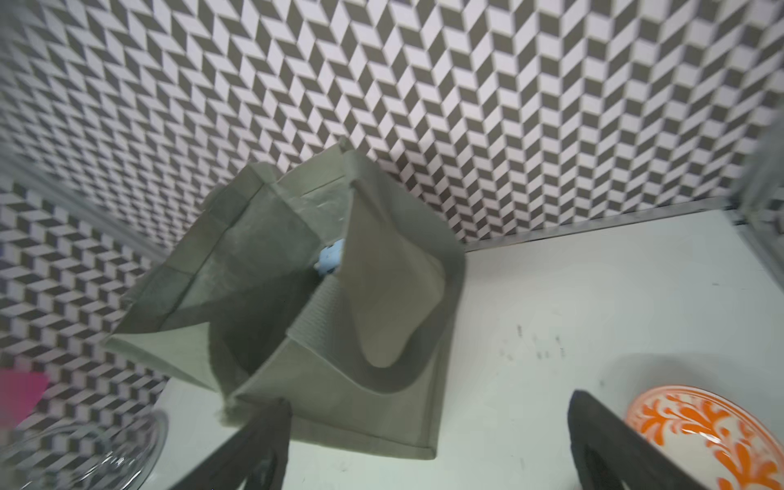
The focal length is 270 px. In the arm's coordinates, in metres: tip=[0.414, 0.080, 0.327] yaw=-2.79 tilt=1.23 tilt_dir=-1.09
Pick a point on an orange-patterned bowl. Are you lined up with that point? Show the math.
Orange-patterned bowl: at (700, 428)
Going straight down, the gripper lands at: (493, 486)
Error right in the picture ≈ 0.211 m
Error up in the picture ≈ 0.038 m
Picture right, in the arm's axes = (cos(yaw), sin(yaw)) = (cos(-2.79), sin(-2.79)) = (-0.939, -0.344)
Picture up, in the arm's axes = (-sin(yaw), cos(yaw)) = (0.344, -0.939)
Move = error right · picture right + error up · picture up = 0.211 · (-0.939, -0.344) + 0.038 · (0.344, -0.939) = (-0.185, -0.108) m
New position = tip + move = (0.414, 0.080) + (-0.185, -0.108) = (0.229, -0.028) m
Distance to move = √((-0.185)² + (-0.108)²) = 0.214 m
Lined up (within 0.02 m)? 0.214 ≥ 0.02, so no
